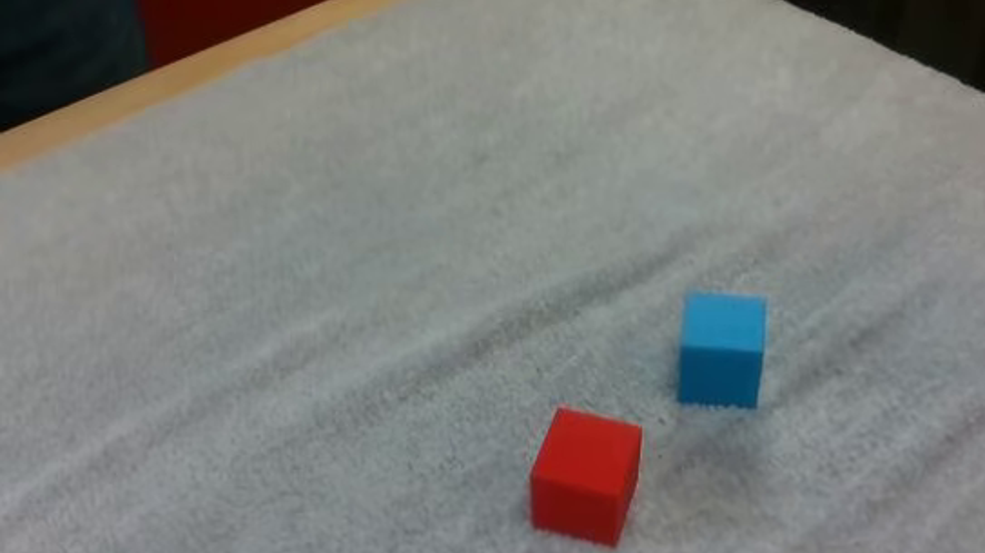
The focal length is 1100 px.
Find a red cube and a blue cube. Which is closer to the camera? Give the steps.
Red cube: pixel (585, 475), depth ≈ 45.3 cm
Blue cube: pixel (724, 350), depth ≈ 50.6 cm
Comparison: 45.3 < 50.6
Closer: red cube
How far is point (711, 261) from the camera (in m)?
0.60
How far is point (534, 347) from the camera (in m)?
0.56
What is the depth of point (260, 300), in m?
0.59
